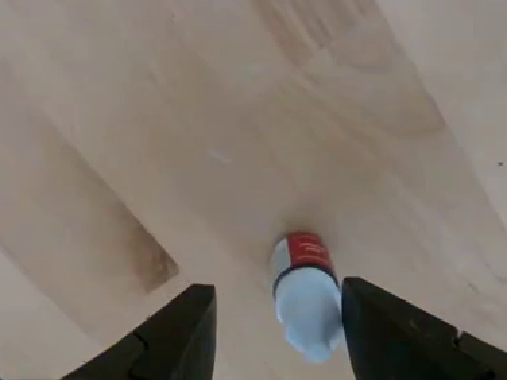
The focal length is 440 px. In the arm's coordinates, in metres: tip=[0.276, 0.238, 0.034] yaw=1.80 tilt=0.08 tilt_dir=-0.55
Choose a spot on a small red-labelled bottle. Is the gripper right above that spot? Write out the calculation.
Small red-labelled bottle: at (306, 295)
Going straight down, the gripper lands at: (280, 286)
Error right in the picture ≈ 0.006 m
Error up in the picture ≈ 0.001 m
Picture right, in the arm's axes = (cos(yaw), sin(yaw)) = (cos(1.80), sin(1.80)) = (-0.227, 0.974)
Picture up, in the arm's axes = (-sin(yaw), cos(yaw)) = (-0.974, -0.227)
Move = error right × picture right + error up × picture up = 0.006 × (-0.227, 0.974) + 0.001 × (-0.974, -0.227) = (-0.002, 0.006) m
Target = tip + move = (0.276, 0.238) + (-0.002, 0.006) = (0.274, 0.244) m
Distance to move = √((-0.002)² + 0.006²) = 0.006 m
Lined up (within 0.02 m)? 0.006 < 0.02, so yes
